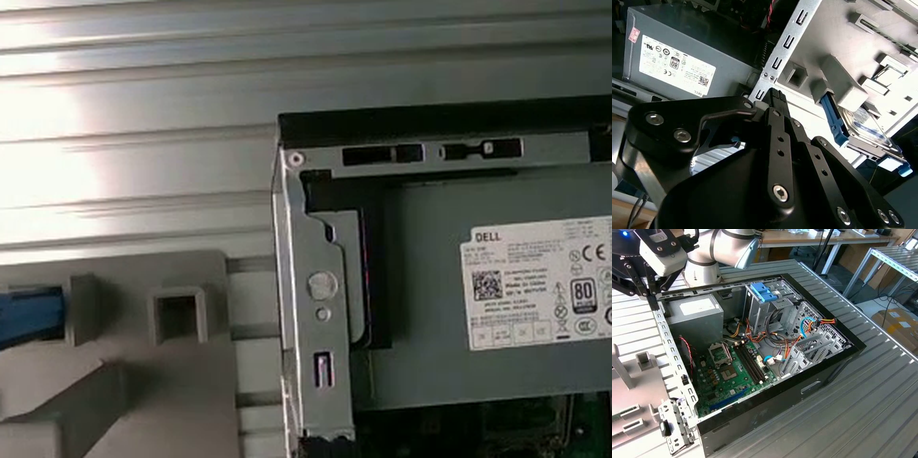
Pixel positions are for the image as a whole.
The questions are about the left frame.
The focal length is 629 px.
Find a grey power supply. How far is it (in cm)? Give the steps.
Pixel: (538, 332)
Edge pixels: (523, 172), (543, 393)
Size in pixels = √((543 − 523)² + (393 − 172)²) = 222 px
True size ≈ 7.7 cm
Depth = focal length × true size / size in pixels = 629 × 7.7 / 222 = 21.8 cm
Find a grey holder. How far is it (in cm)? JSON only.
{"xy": [171, 427], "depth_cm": 36.2}
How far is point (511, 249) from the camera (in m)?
0.218
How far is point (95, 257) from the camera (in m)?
0.367
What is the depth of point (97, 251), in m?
0.371
